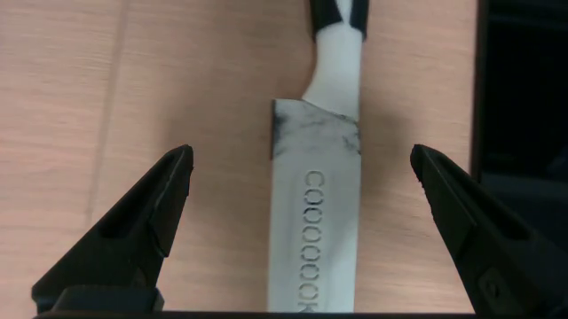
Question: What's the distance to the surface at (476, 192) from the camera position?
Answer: Approximately 9.3 cm.

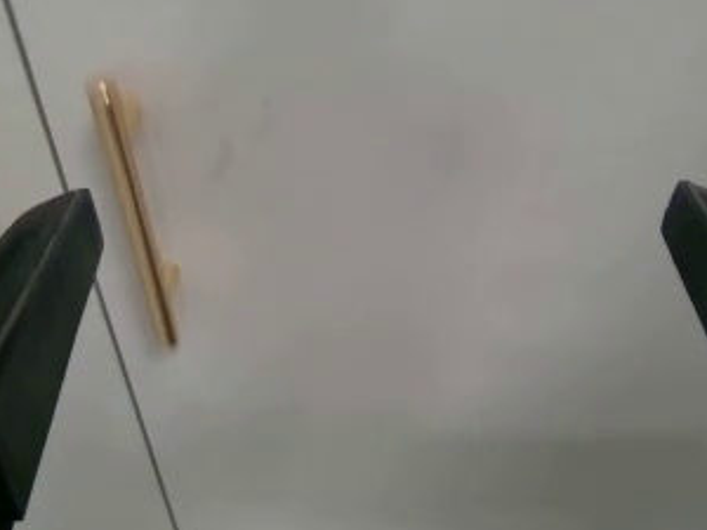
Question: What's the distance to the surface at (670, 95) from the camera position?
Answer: Approximately 29.4 cm.

